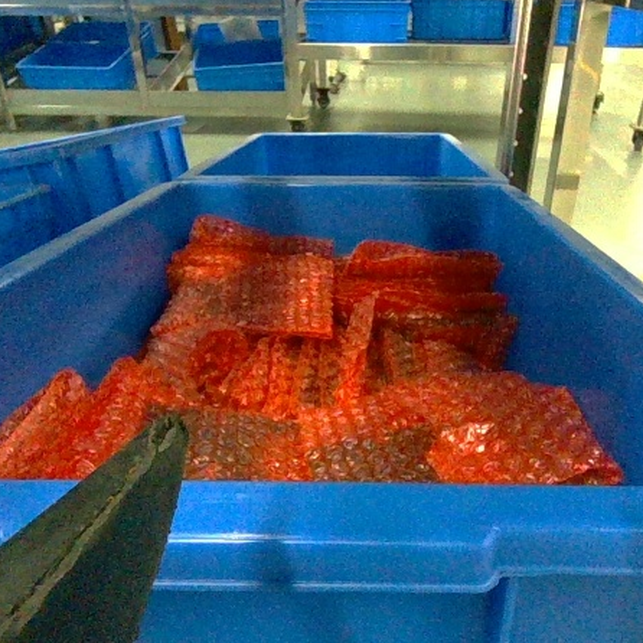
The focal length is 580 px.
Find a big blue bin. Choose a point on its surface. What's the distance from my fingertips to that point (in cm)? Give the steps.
Where the fingertips would meet: pixel (416, 440), depth: about 10.1 cm
Big blue bin: pixel (270, 153), depth: about 100.5 cm
Ahead = object depth - fingertip depth = 100.5 - 10.1 = 90.4 cm
Right of the fingertips: about -17.3 cm
Down from the fingertips: about -29.4 cm
Straight-line distance = sqrt(ahead^2 + right^2 + down^2) = sqrt(90.4^2 + (-17.3)^2 + (-29.4)^2) = 96.6 cm
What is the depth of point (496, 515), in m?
0.149
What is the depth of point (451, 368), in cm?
44.3
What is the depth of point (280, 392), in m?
0.367
